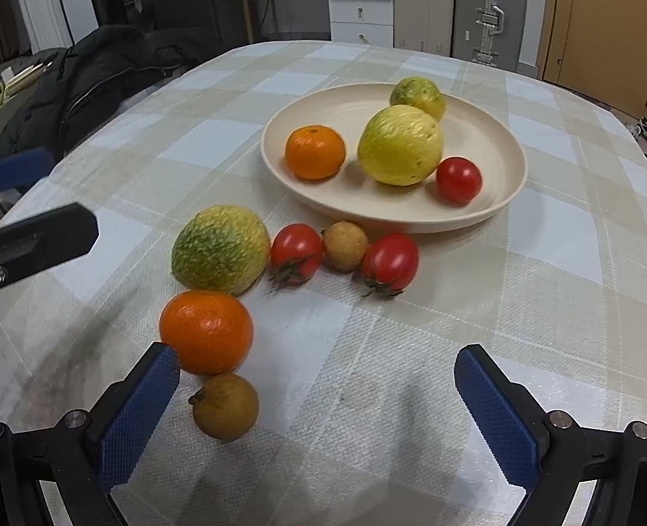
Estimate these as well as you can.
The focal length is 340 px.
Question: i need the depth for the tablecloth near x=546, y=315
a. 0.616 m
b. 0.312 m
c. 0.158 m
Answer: c. 0.158 m

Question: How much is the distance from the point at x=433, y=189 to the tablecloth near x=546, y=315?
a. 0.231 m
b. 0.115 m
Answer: b. 0.115 m

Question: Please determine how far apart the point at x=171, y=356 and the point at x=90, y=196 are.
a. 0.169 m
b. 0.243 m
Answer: b. 0.243 m

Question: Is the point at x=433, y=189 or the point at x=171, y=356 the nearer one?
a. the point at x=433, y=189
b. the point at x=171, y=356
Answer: b. the point at x=171, y=356

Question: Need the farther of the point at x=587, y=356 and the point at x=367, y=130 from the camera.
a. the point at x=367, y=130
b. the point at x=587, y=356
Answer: a. the point at x=367, y=130

